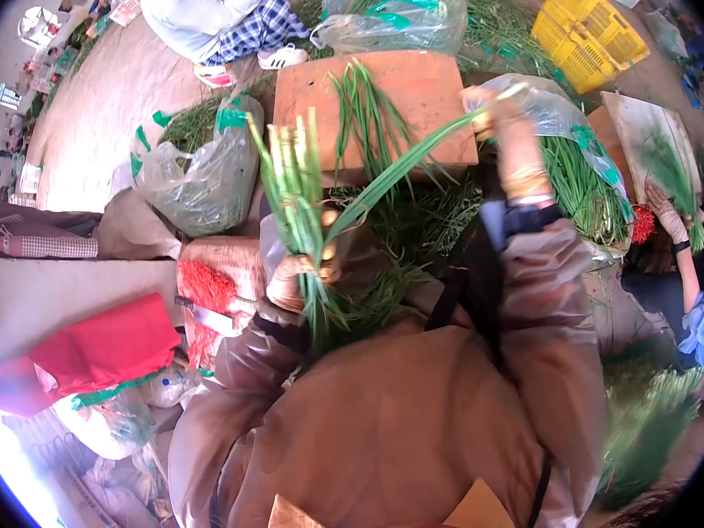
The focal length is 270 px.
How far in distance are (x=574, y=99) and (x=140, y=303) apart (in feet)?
6.514

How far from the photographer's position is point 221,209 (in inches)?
33.60

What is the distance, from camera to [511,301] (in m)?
0.286

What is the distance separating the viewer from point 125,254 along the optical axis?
802 millimetres

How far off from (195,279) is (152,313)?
0.676 feet

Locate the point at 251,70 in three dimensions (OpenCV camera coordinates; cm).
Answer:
(-47.0, -89.4, 95.4)

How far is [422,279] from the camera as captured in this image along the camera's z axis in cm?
47.7

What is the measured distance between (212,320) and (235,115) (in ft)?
2.244

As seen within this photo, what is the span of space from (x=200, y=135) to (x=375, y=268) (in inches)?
31.32

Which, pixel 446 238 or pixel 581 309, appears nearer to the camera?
pixel 581 309

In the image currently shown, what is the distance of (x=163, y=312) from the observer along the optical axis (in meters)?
0.730

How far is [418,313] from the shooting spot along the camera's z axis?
0.398 m

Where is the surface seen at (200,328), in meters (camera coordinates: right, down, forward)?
(-0.532, 0.233, 0.824)

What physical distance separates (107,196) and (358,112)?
161.8 centimetres

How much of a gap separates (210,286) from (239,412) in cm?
58.5

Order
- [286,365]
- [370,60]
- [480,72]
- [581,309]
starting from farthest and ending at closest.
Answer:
[480,72], [370,60], [286,365], [581,309]

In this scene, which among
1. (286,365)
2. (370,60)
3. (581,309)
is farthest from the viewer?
(370,60)

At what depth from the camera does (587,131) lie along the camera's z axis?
48.9 centimetres

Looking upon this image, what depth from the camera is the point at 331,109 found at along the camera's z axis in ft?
1.968

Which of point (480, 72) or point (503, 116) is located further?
point (480, 72)

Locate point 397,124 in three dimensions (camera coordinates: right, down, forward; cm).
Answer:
(10.8, -32.9, 57.3)

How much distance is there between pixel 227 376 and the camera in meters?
0.329

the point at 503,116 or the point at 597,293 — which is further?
the point at 597,293
